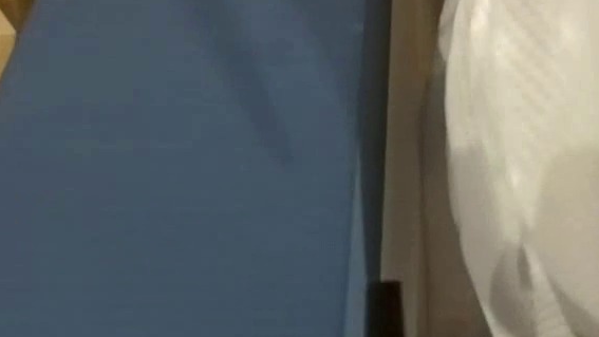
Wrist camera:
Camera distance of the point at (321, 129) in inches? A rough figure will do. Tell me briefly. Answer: 9 inches or so.
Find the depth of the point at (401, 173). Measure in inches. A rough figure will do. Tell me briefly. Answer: Maybe 10 inches.
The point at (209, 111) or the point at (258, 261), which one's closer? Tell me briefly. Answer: It's the point at (258, 261).
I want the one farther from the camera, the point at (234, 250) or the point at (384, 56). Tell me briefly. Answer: The point at (384, 56), it's more distant.
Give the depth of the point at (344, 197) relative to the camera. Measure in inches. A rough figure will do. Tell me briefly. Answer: 8 inches, roughly.
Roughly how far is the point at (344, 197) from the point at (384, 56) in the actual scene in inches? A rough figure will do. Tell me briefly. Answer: Somewhere around 3 inches.
